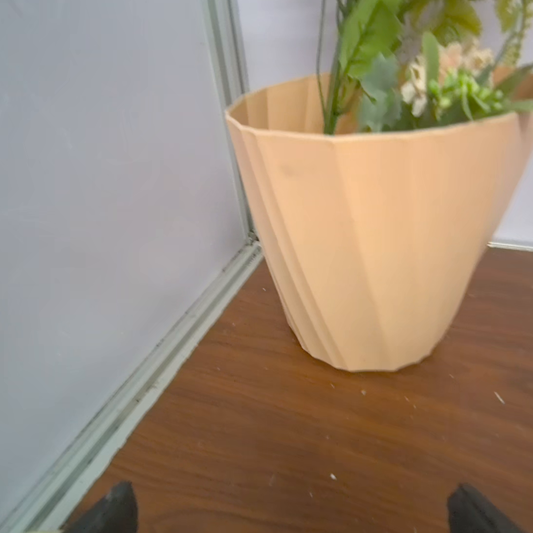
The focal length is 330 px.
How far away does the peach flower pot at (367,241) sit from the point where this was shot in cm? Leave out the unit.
17.5
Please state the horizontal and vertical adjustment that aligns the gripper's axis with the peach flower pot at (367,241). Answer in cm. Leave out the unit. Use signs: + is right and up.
4.2, 3.7
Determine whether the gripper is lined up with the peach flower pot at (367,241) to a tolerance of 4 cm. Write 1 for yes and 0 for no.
0
